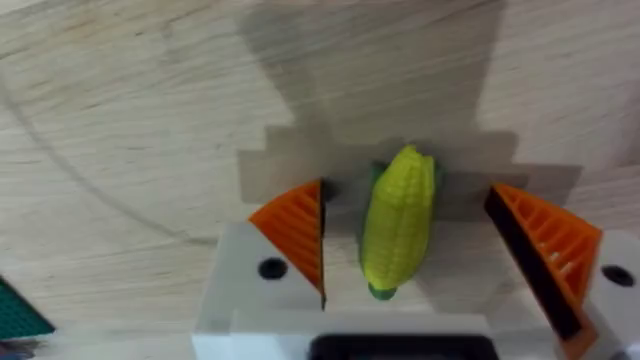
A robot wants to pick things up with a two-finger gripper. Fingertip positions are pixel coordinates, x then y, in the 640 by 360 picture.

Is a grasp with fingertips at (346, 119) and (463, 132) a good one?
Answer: No

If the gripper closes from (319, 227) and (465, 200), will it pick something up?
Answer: Yes

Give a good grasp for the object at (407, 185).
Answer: [[341, 213], [443, 215]]

